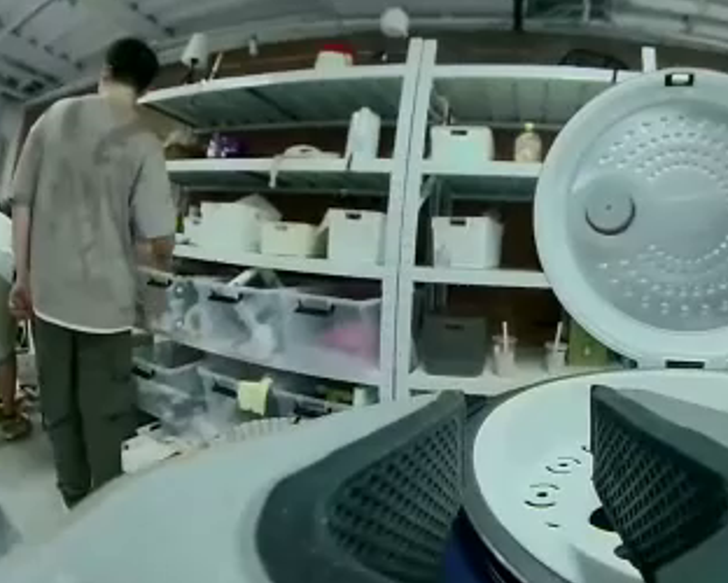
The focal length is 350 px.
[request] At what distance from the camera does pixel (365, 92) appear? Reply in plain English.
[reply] Pixel (365, 92) appears at a camera distance of 1540 mm.
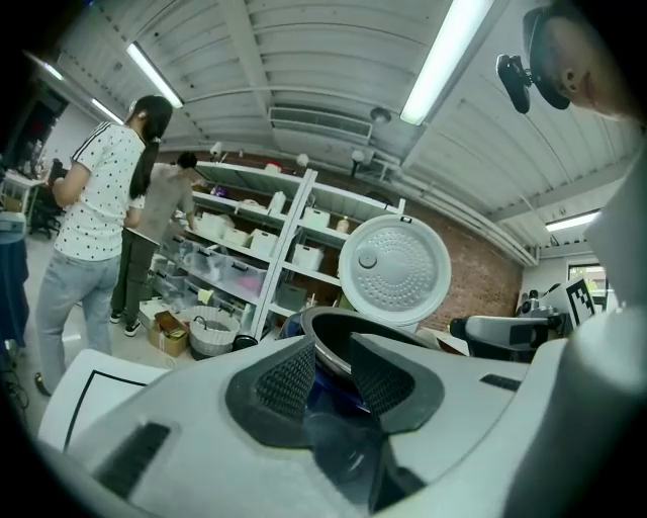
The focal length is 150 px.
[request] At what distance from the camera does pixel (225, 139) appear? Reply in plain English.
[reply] Pixel (225, 139) appears at a camera distance of 2160 mm.
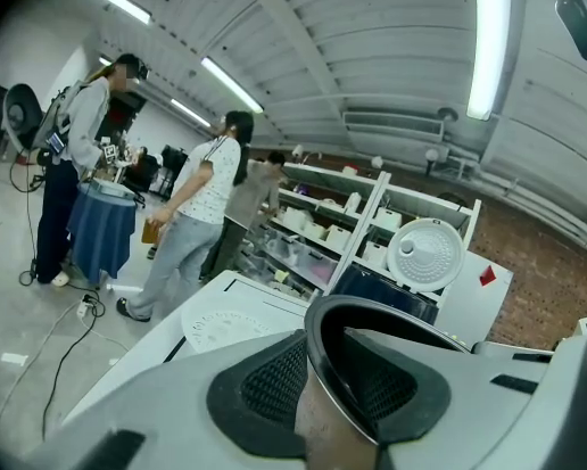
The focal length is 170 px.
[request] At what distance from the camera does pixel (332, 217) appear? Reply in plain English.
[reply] Pixel (332, 217) appears at a camera distance of 2464 mm.
